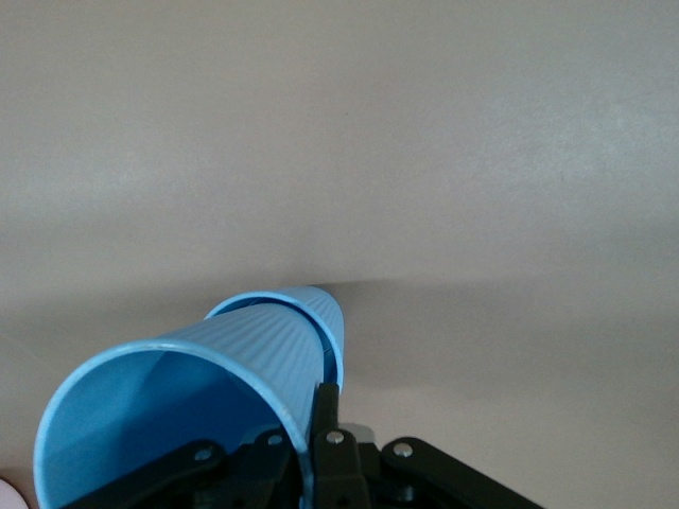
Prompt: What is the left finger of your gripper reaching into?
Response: The left finger is reaching into the open mouth of the nearer blue cup.

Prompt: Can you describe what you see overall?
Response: Two blue cups lie in line, one behind the other, with the nearer one between the fingers of my black gripper. Behind them is a plain, slightly shiny greyish-beige surface. A bit of a pale, rounded object shows in the bottom left corner.

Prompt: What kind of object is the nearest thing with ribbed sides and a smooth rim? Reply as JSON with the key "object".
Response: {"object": "cup"}

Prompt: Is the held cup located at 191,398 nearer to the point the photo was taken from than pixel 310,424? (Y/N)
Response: N

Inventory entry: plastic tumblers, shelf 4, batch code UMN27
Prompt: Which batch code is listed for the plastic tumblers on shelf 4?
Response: Batch code UMN27

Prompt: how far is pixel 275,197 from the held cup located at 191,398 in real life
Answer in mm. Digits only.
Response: 169

